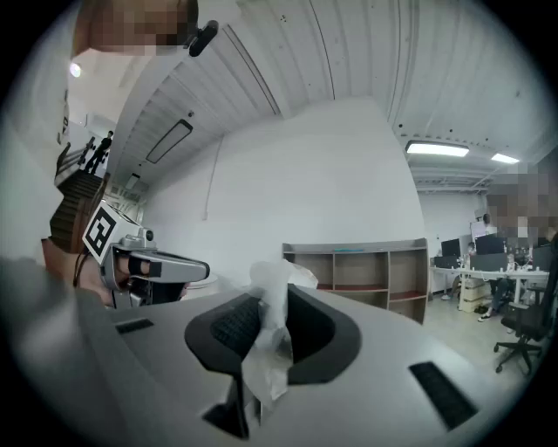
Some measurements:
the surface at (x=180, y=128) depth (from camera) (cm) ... 110.7
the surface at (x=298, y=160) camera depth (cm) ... 110.7
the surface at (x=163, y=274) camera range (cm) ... 12.8
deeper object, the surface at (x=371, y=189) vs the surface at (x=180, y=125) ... surface at (x=180, y=125)
